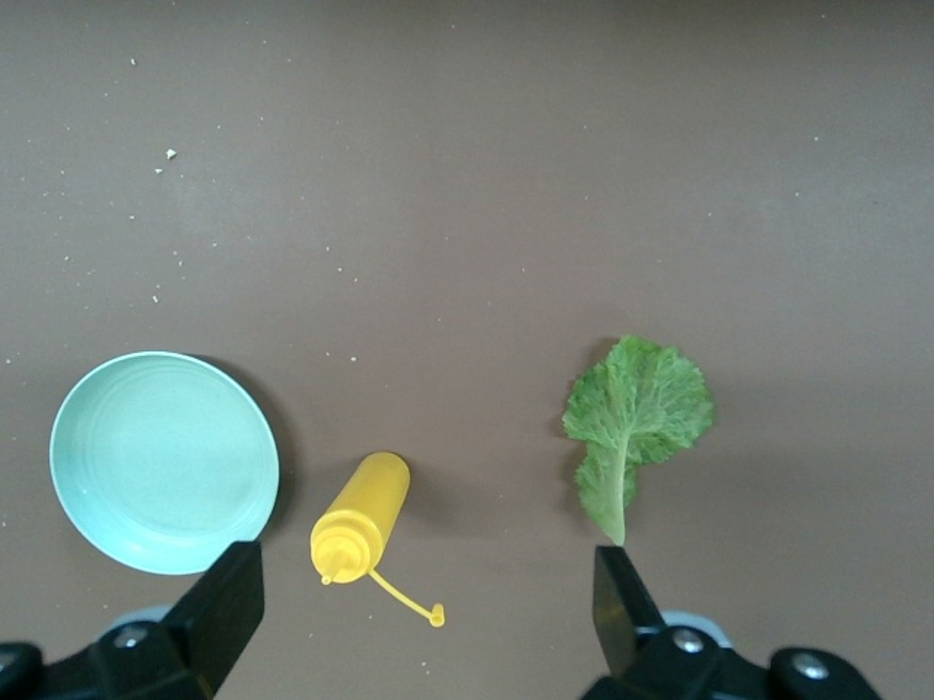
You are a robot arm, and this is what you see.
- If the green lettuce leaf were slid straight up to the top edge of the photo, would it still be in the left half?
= no
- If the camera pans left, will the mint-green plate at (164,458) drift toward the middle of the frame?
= yes
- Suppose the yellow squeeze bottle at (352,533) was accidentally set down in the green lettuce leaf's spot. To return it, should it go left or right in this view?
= left
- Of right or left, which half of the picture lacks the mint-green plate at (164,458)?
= right
